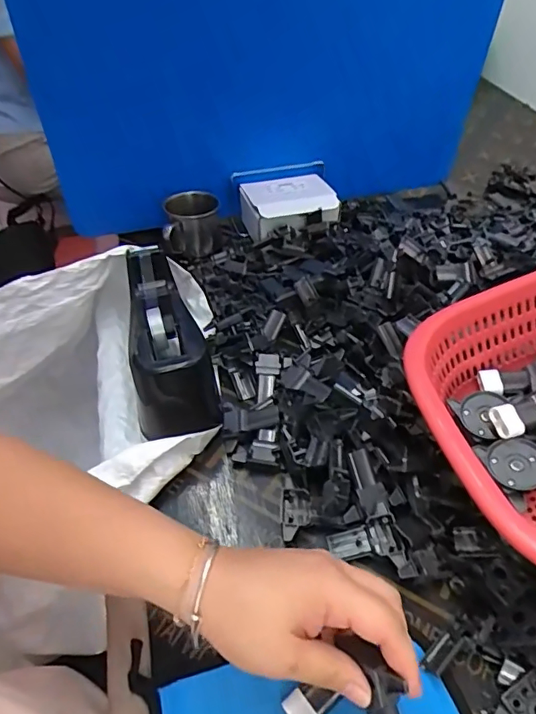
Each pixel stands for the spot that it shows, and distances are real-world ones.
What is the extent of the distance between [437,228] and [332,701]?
0.503 m

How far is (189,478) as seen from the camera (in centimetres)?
47.5

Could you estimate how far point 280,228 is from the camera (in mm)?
679

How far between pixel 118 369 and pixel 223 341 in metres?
0.118

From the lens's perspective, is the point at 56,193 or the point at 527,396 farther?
the point at 56,193

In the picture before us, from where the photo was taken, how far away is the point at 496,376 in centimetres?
44.8

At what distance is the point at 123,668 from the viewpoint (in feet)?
1.148

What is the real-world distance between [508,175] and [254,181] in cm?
43.4

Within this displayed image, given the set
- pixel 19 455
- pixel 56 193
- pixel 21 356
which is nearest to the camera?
pixel 19 455

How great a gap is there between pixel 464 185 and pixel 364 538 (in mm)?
671

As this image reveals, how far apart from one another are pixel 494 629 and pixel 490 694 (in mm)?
43

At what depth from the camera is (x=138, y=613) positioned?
0.357 m

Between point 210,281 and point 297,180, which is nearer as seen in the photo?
point 210,281

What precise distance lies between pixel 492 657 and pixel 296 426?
0.235m

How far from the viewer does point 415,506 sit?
418 mm

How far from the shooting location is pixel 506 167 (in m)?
0.870

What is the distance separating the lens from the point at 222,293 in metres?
0.641

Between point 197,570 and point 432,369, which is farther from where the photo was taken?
point 432,369

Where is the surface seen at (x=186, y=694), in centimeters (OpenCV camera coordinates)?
(-5.6, 23.2, 35.0)

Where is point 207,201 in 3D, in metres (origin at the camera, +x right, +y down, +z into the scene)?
(-0.086, -0.219, 0.721)

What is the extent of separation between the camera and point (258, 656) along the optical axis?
0.861ft

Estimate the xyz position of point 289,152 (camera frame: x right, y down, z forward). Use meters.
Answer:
(0.029, -0.275, 0.686)

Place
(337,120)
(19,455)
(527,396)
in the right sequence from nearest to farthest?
(19,455) < (527,396) < (337,120)
